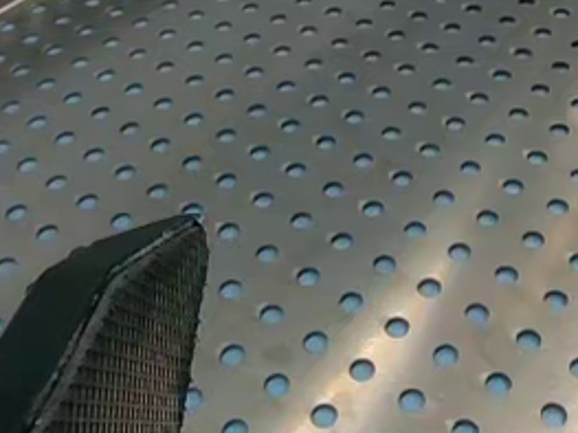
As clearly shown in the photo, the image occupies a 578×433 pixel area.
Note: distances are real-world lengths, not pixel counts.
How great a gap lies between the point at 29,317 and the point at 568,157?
0.686 feet

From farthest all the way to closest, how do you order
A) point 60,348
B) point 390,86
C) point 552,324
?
point 390,86
point 552,324
point 60,348

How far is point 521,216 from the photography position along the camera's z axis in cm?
24.5

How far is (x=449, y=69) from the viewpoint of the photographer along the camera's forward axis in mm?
296

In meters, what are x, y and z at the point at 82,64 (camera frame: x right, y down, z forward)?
(-0.076, -0.057, 0.328)

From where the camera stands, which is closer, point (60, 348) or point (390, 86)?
point (60, 348)

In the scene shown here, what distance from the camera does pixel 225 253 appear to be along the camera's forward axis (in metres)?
0.253

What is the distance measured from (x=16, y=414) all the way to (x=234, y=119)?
228mm

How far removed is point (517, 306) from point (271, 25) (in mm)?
156

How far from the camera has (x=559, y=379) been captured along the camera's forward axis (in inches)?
8.17

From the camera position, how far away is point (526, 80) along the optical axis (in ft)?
0.940

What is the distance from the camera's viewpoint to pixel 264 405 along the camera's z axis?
21.6 cm

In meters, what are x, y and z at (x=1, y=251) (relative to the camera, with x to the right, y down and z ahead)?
(-0.083, 0.010, 0.267)

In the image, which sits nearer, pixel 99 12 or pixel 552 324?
pixel 552 324

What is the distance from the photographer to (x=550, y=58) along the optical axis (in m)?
0.292

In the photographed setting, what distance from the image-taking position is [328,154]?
274 mm

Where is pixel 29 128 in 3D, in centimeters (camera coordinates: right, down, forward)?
(-8.6, -3.0, 30.3)

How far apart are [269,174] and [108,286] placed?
0.189 meters

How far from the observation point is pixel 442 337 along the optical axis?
0.727 feet

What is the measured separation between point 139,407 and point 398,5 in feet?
0.872

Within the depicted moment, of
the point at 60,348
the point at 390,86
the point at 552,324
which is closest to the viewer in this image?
the point at 60,348

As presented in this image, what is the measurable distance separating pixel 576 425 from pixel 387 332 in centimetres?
5.2
